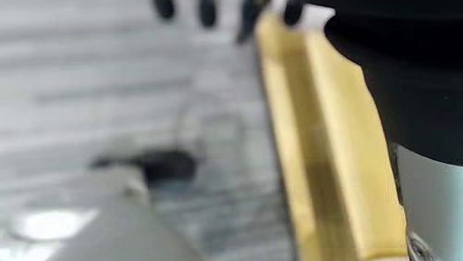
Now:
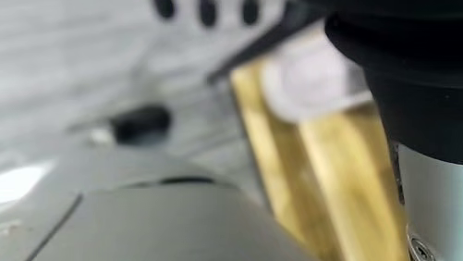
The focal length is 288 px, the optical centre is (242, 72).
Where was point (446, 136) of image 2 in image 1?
on the gripper
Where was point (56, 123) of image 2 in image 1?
[99, 52]
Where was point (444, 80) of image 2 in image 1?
on the gripper
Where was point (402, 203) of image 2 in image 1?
on the gripper
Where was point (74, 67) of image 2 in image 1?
[122, 9]
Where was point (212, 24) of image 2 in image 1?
on the gripper
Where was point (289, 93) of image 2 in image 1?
out of view
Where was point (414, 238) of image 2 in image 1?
on the gripper
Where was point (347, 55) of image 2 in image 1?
on the gripper
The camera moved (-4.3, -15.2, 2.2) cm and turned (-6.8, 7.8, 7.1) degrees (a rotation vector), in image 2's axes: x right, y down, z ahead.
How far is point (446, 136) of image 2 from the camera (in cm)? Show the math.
In image 1: it moves with the camera, so can't triangulate
Depth ≈ 8.3 cm
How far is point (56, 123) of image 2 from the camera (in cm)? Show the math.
In image 1: (99, 52)
Lens distortion: small
Without the rotation = (99, 52) rotated by (6.8, -7.8, -7.1) degrees = (40, 36)
Disparity in y = 36 − 123 = -87 px
Pixels from centre = 36 − 72 = -36 px
Depth = (focal length × move down − pixels from centre × move ahead) / disparity = (288 × (-15.2) − (-36) × 2.2) / (-87) = (-4377.6 − (-79.2)) / (-87) = -4298.4 / (-87) = 49.4 cm
